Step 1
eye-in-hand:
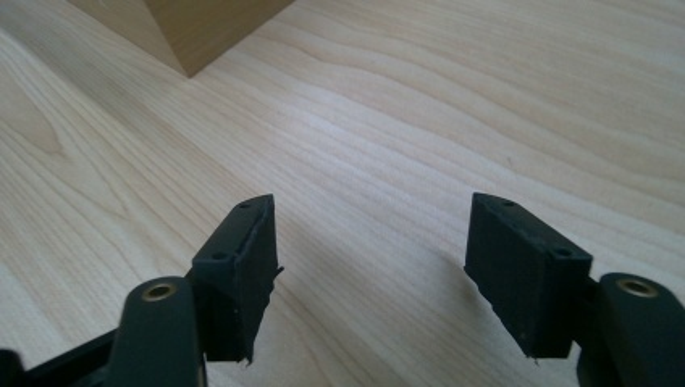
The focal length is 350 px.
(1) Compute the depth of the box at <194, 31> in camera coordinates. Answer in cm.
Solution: 15.6 centimetres.
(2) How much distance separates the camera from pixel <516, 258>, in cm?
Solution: 7.2 centimetres.
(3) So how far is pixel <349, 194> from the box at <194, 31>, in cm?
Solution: 10.4 centimetres.
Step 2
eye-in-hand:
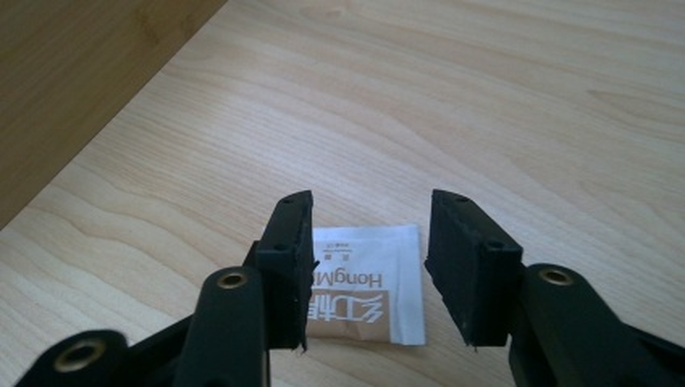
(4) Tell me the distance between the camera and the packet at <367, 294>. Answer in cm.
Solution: 14.7 centimetres.
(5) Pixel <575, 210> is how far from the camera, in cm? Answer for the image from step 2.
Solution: 15.2 centimetres.
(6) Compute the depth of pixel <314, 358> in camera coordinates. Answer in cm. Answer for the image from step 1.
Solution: 10.2 centimetres.
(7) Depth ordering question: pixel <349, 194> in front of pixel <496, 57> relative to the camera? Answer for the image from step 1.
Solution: Yes.
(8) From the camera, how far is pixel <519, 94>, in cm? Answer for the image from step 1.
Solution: 14.6 centimetres.
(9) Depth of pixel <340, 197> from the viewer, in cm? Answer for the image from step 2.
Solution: 16.9 centimetres.
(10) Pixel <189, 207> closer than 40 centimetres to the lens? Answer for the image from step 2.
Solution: Yes.
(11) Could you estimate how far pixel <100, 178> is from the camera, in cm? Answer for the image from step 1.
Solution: 14.1 centimetres.
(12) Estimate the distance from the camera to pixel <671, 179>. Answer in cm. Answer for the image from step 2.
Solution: 15.4 centimetres.
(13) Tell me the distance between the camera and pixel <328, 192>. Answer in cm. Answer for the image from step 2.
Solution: 17.1 centimetres.
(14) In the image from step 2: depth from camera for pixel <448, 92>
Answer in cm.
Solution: 18.9 centimetres.
